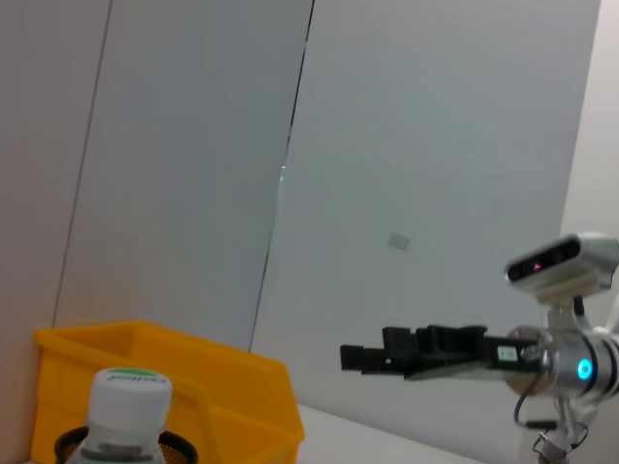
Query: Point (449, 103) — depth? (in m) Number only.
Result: 0.828
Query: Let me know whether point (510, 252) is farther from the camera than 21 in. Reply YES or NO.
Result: YES
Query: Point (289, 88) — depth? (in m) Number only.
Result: 0.898
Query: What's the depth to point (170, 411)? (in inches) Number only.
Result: 18.5
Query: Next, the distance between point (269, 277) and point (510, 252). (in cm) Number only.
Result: 35.2
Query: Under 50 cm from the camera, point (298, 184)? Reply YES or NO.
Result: NO
